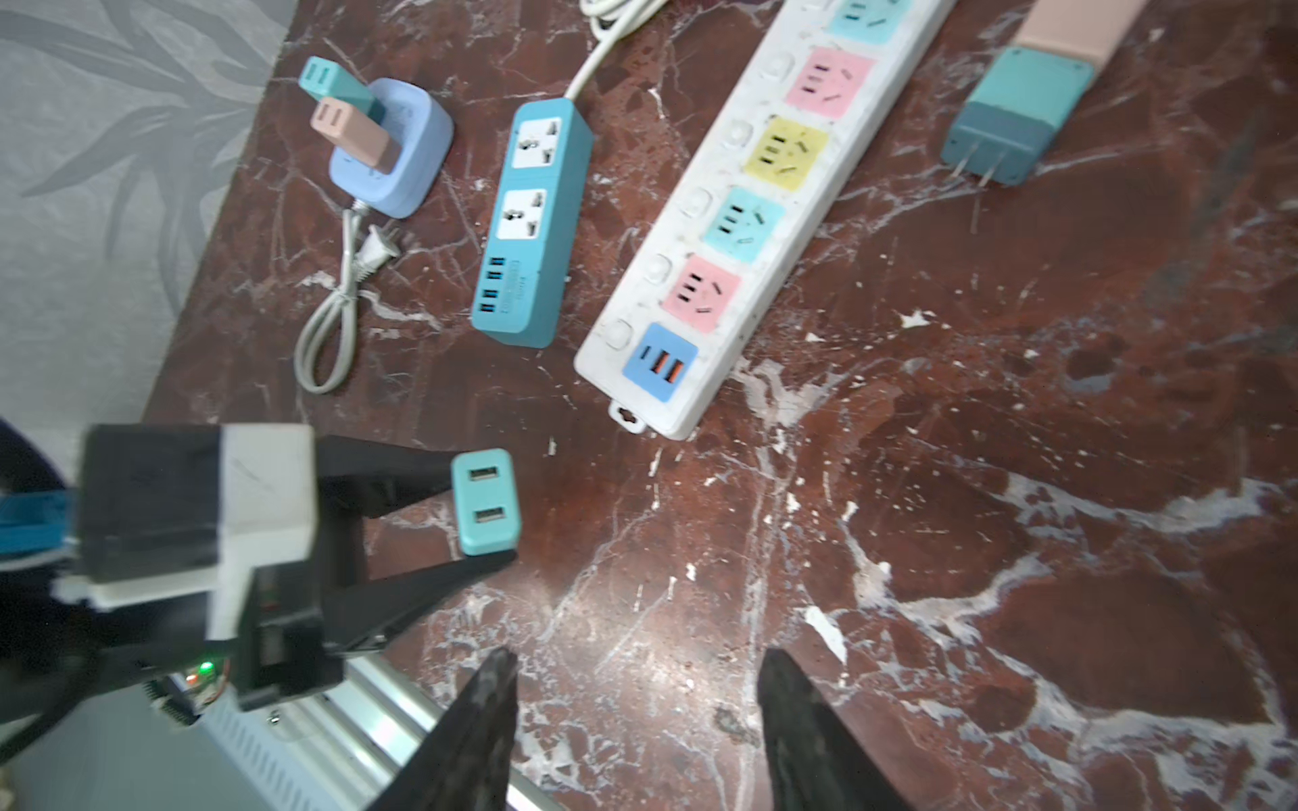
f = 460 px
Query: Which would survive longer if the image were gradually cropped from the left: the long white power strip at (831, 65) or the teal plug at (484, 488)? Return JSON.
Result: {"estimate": "the long white power strip"}
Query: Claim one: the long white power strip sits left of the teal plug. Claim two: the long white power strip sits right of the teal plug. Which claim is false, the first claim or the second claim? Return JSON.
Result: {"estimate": "the first claim"}
